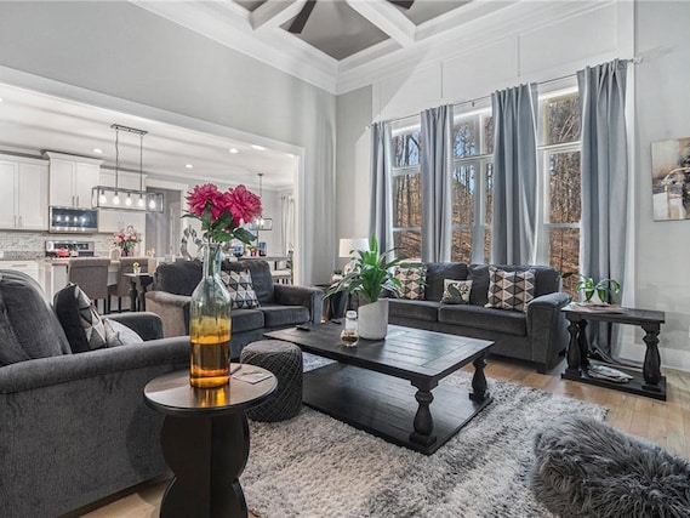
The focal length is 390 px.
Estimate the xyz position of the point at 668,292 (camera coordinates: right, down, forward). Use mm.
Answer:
(2855, 299, 3528)

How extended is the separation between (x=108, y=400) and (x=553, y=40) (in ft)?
16.1

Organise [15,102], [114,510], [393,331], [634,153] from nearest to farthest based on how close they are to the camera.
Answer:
1. [114,510]
2. [393,331]
3. [634,153]
4. [15,102]

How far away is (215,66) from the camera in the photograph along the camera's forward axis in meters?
4.33

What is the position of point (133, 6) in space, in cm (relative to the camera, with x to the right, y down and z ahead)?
(-202, -241, 361)

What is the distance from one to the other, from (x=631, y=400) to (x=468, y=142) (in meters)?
3.21

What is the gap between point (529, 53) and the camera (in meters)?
4.21

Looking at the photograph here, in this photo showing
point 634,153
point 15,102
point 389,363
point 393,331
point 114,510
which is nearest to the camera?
point 114,510

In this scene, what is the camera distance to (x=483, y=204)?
4727 mm

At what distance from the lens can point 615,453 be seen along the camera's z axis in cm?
156

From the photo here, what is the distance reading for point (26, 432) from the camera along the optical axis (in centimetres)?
129

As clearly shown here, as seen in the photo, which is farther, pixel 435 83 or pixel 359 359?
pixel 435 83

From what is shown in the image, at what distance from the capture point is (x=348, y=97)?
19.2ft

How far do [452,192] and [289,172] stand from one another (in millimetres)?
5265

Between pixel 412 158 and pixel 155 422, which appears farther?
pixel 412 158

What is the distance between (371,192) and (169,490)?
4612mm

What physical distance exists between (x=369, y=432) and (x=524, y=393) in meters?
1.34

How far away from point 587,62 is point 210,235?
4206 mm

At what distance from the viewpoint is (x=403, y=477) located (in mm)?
1789

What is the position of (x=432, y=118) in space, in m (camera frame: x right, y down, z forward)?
(1.09, -1.77, 4.89)

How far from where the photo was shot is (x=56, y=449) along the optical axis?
135cm

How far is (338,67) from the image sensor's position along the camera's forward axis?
18.7 feet

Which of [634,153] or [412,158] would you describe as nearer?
[634,153]
